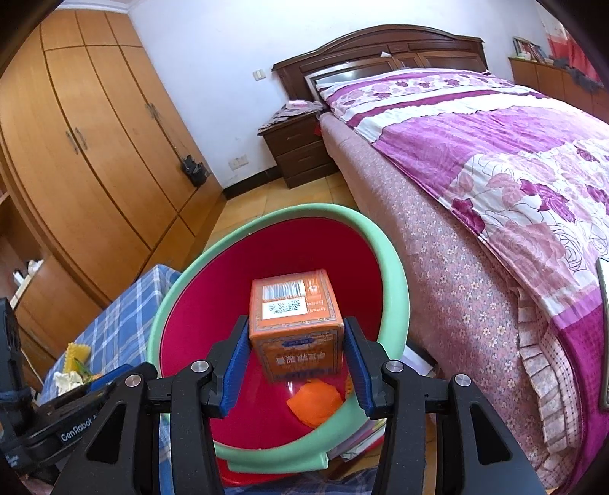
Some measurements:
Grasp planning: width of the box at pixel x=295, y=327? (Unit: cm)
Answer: 4.2
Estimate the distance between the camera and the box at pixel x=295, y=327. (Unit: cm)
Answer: 9.9
